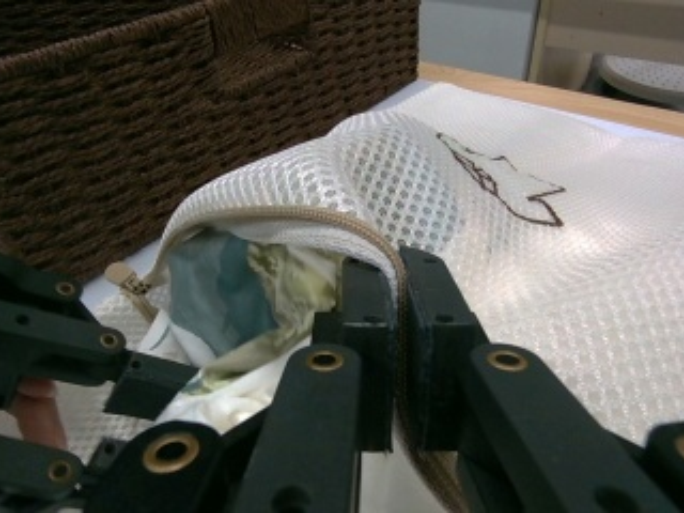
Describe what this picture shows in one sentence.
Black gripper fingers hold the zipped edge of a white mesh bag with fabric inside it, next to a woven basket.
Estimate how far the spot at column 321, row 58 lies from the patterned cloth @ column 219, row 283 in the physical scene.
247 millimetres.
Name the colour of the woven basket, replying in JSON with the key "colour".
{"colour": "dark brown"}
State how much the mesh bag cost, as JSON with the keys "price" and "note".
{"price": null, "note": "The price can't be told from the photo."}
